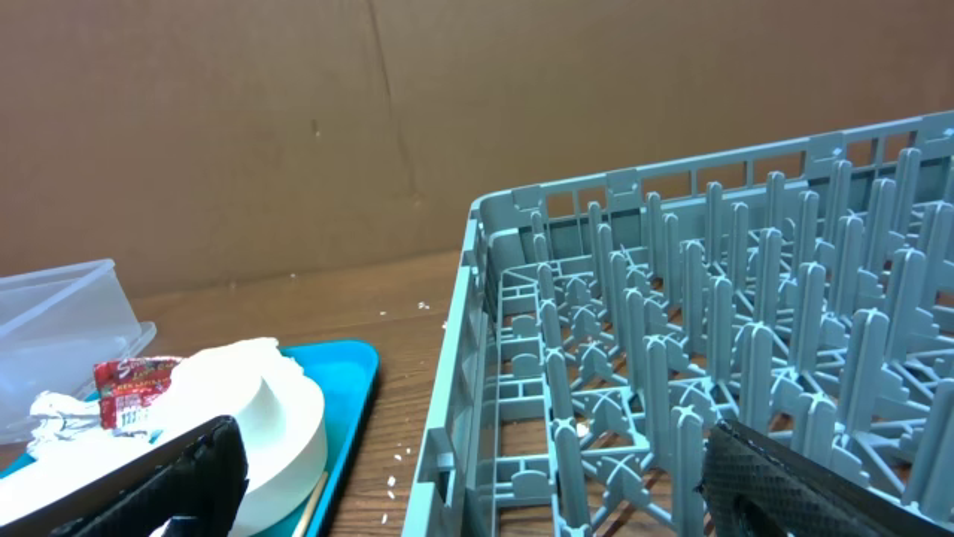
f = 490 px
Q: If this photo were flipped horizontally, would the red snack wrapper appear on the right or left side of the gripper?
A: right
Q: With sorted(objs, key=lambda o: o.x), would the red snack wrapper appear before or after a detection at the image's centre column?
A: before
